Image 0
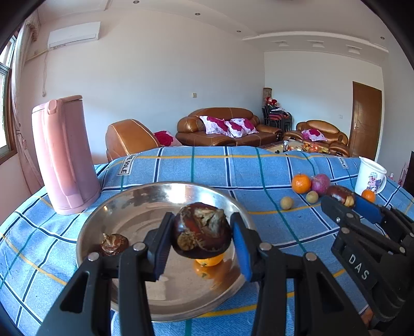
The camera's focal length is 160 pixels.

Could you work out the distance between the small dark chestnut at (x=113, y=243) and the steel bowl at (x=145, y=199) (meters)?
0.11
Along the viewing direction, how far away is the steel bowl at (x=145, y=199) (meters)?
0.27
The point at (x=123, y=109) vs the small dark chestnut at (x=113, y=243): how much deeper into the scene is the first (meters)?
1.80
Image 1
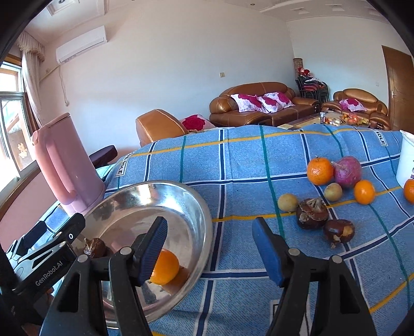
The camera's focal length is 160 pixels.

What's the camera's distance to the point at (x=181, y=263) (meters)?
0.16
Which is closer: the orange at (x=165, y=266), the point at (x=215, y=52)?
orange at (x=165, y=266)
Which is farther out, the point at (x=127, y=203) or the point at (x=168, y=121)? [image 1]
point at (x=168, y=121)
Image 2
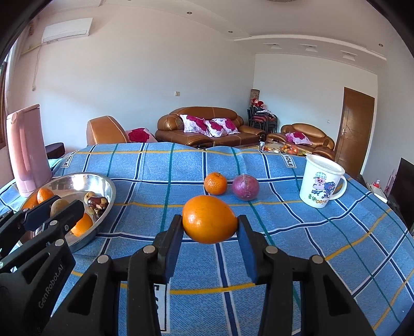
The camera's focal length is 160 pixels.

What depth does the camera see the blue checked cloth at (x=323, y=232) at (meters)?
0.22
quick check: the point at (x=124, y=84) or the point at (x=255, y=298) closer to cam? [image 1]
point at (x=255, y=298)
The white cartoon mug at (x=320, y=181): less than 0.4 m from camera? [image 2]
Yes
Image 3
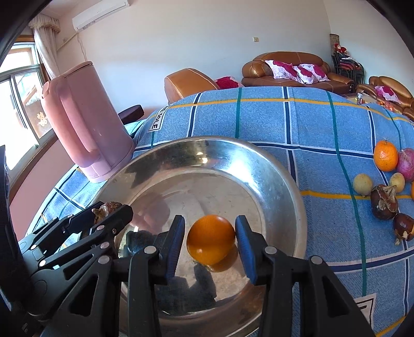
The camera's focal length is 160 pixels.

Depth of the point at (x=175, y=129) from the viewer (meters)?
0.26
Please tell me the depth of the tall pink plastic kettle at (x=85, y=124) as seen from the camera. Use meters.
0.19
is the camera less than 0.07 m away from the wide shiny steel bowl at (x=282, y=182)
No
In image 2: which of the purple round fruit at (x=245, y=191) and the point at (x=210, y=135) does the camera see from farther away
point at (x=210, y=135)
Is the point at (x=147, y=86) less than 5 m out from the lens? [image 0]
Yes
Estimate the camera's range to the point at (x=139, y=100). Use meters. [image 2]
2.15
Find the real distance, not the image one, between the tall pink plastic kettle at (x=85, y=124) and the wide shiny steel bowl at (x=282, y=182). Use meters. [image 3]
0.29
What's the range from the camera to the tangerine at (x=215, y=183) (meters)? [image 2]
0.30
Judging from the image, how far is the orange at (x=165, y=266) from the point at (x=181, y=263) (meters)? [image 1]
0.03
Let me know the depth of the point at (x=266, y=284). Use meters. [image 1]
0.12
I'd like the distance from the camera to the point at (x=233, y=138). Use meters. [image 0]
2.36
